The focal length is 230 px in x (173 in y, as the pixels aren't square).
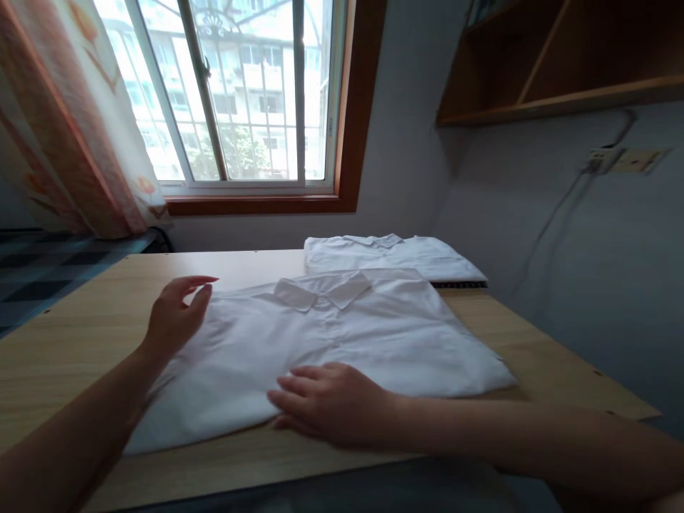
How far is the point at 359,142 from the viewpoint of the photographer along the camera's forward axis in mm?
1049

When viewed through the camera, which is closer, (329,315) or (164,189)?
(329,315)

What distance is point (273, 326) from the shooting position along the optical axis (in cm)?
38.3

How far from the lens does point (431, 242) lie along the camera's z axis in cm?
76.9

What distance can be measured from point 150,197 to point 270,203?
513mm

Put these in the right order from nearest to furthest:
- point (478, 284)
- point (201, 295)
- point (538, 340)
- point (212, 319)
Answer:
point (201, 295) < point (212, 319) < point (538, 340) < point (478, 284)

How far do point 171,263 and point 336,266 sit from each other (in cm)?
43.2

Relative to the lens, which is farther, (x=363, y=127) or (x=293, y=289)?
(x=363, y=127)

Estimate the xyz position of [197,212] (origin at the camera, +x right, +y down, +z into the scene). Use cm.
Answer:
(-69.2, -28.2, 103.1)

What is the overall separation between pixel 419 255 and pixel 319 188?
0.78 metres

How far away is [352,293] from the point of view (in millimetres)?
471

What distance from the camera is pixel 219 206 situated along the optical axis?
3.391 ft

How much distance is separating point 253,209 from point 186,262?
0.64 m

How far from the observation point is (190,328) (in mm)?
267

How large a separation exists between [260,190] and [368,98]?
66.8cm

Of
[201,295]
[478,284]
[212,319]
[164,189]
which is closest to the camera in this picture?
[201,295]

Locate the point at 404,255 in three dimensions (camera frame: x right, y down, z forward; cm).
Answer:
(17.3, -0.5, 65.6)

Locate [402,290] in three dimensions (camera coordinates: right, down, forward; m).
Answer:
(0.124, 0.095, 0.486)

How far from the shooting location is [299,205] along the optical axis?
1164mm

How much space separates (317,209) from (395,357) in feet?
3.37

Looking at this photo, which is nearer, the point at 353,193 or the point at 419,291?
the point at 419,291

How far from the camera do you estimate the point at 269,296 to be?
0.45 metres

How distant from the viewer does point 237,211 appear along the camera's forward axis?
1.08 m
